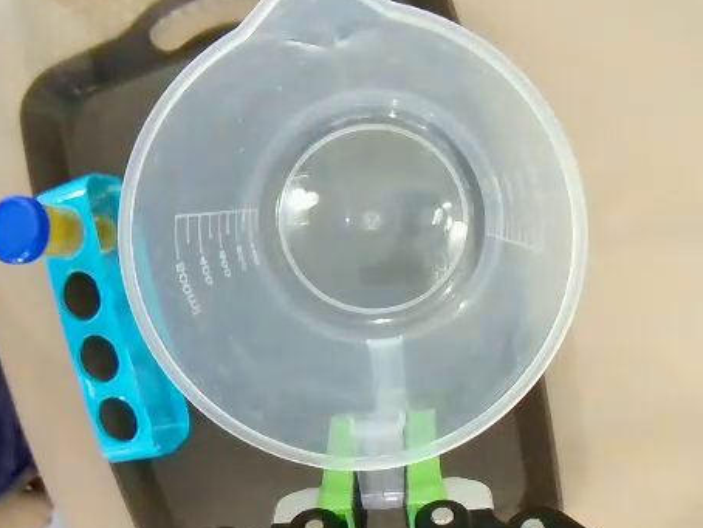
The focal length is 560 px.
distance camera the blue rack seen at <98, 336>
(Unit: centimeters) 30.4 centimeters
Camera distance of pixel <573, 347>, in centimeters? 34.8 centimeters
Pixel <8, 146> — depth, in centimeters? 35.8 centimeters
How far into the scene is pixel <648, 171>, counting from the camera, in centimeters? 33.7 centimeters
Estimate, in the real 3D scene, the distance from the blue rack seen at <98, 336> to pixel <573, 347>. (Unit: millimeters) 298 millimeters
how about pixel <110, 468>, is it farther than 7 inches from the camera yep
